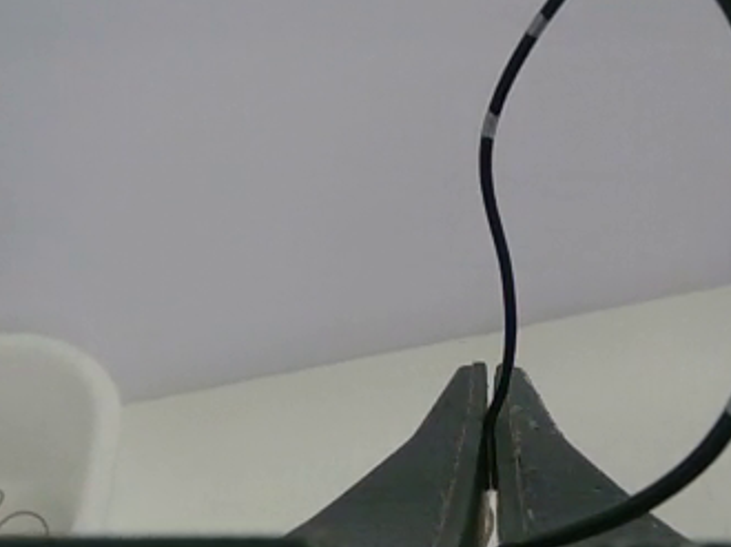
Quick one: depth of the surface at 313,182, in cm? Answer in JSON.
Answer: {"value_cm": 70}
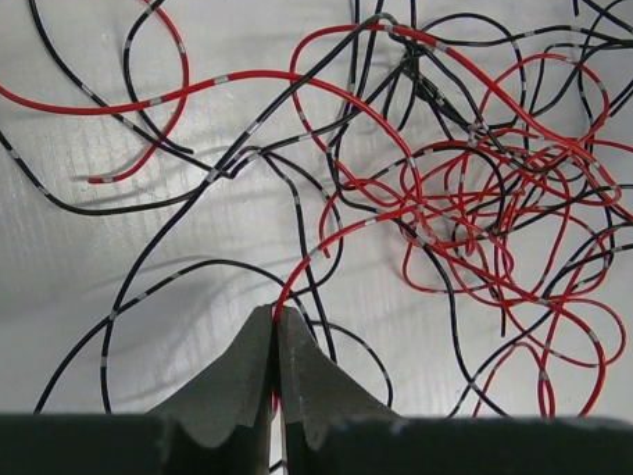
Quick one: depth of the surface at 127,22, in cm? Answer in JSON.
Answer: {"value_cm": 15}
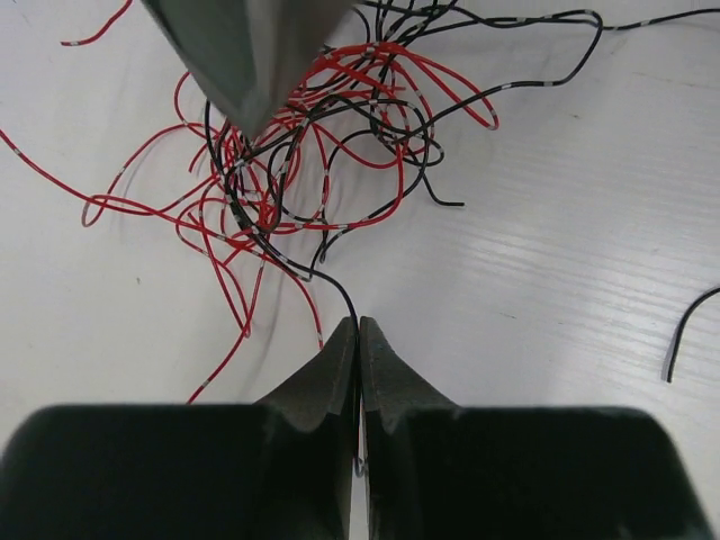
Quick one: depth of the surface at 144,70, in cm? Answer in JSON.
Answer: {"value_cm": 22}
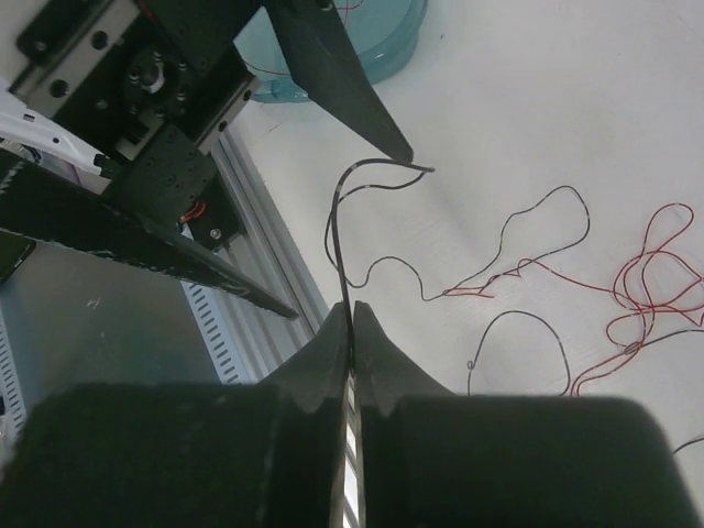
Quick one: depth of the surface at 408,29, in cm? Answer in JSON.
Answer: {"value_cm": 42}
